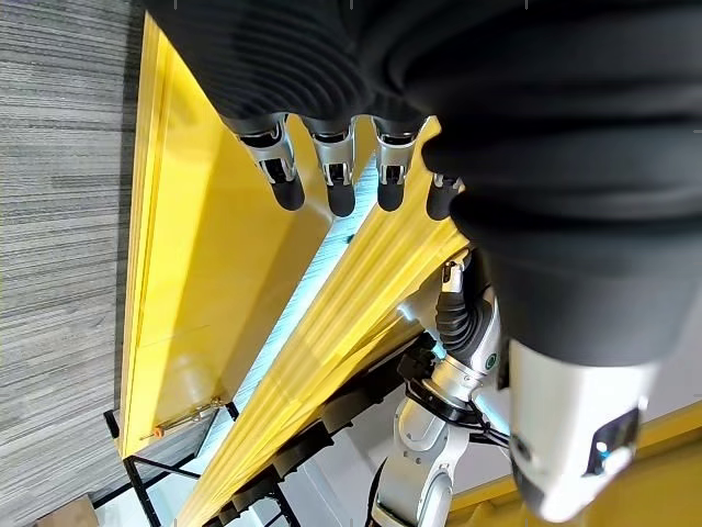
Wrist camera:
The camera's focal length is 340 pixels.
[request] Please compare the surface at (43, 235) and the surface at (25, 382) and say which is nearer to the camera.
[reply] The surface at (43, 235)
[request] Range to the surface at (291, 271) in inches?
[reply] 40 in
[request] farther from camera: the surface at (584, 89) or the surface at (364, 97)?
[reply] The surface at (364, 97)
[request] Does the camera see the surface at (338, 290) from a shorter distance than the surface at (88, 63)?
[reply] Yes
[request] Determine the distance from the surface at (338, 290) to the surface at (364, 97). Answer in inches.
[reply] 8 in
